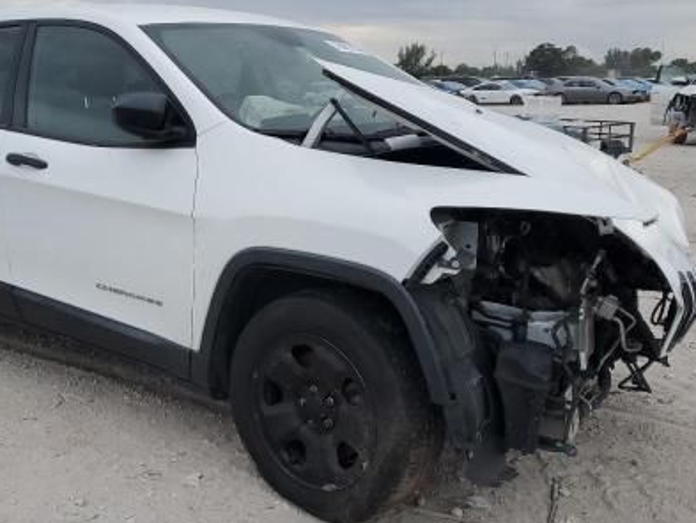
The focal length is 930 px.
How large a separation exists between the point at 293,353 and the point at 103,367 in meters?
1.79

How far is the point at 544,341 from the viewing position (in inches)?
121

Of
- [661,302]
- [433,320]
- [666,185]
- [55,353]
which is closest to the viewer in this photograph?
[433,320]

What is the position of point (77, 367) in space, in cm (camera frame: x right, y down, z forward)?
(-141, 55, 471)

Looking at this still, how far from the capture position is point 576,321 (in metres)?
3.15

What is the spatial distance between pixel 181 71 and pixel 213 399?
1.39 m

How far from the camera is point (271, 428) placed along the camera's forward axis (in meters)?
3.36

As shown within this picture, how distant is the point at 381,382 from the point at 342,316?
0.25 m

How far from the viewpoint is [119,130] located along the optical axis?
373 centimetres

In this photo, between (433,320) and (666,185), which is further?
(666,185)

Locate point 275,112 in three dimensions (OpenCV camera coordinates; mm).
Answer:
(-285, -582, 3625)

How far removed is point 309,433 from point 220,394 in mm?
524

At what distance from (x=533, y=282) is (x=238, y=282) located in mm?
1039

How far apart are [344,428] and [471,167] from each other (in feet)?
3.20

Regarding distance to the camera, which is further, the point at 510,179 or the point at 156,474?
the point at 156,474

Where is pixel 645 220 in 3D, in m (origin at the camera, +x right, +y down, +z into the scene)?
(0.93, -0.13, 3.02)

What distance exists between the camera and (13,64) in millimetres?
4218

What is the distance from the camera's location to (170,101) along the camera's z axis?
11.6 feet

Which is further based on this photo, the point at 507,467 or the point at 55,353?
the point at 55,353

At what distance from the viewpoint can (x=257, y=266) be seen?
3283 mm

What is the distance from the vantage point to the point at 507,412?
3049mm

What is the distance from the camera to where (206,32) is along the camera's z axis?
157 inches

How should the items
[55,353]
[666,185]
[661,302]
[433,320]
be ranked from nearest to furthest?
1. [433,320]
2. [661,302]
3. [55,353]
4. [666,185]
